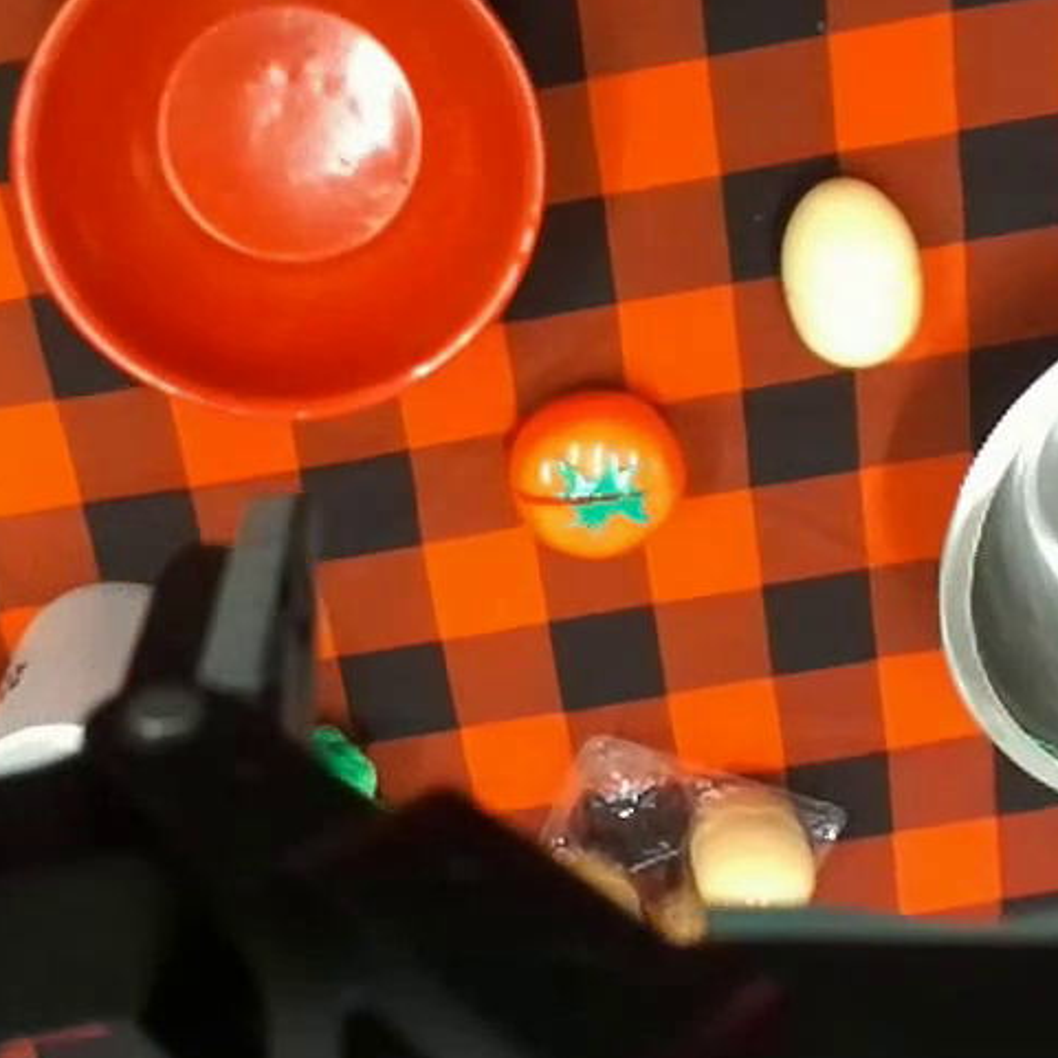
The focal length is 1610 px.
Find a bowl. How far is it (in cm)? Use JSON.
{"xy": [282, 159], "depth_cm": 54.7}
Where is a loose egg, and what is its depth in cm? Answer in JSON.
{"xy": [850, 271], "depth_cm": 51.9}
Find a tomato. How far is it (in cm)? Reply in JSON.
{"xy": [594, 474], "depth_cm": 54.8}
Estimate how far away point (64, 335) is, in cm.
57.0
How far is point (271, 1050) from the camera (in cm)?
10.1
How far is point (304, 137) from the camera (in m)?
0.544
